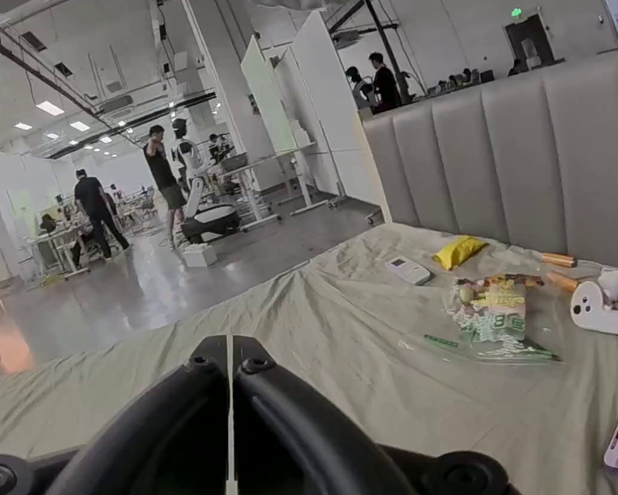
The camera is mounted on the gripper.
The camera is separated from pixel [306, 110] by 3081 mm.
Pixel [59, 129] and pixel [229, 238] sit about 4483 mm from each other.
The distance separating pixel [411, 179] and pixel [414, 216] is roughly 116 mm.
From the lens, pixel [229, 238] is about 3629 mm away.
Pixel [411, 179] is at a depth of 865 mm.
